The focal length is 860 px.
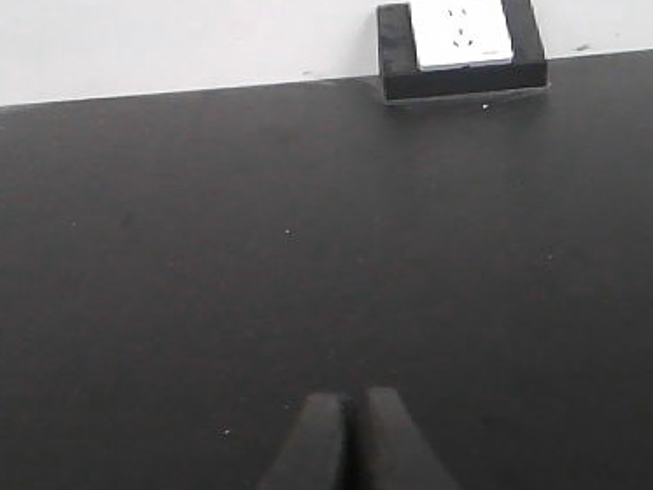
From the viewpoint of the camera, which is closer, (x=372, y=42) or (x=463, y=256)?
(x=463, y=256)

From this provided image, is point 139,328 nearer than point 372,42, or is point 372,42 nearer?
point 139,328

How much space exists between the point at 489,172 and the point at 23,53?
19.20 inches

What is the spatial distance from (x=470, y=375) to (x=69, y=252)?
28.1 cm

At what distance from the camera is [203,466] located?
35.8cm

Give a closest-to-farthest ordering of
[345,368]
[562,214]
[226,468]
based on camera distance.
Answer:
[226,468] < [345,368] < [562,214]

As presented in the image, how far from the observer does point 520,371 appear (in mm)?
394

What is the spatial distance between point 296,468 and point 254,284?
399mm

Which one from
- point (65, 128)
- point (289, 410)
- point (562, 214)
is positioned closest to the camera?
point (289, 410)

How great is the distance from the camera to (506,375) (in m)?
0.39

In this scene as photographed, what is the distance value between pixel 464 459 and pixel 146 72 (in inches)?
24.08

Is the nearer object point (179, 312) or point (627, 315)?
point (627, 315)

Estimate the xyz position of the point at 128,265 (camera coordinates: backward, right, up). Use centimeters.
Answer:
(-52.6, -12.0, -1.2)

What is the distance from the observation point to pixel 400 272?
48.9 centimetres

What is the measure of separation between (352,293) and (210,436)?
0.430 feet

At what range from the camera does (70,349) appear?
17.61 inches

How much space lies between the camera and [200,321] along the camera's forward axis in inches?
18.15

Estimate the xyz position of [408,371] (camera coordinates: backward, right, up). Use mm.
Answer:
(-402, 39, -60)

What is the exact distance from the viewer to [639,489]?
32.1 centimetres

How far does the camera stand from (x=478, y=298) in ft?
1.49

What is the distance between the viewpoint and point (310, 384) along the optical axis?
40.1 centimetres

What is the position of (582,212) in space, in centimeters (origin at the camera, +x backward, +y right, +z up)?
(-53.4, 16.0, 2.0)

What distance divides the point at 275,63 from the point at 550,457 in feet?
1.93
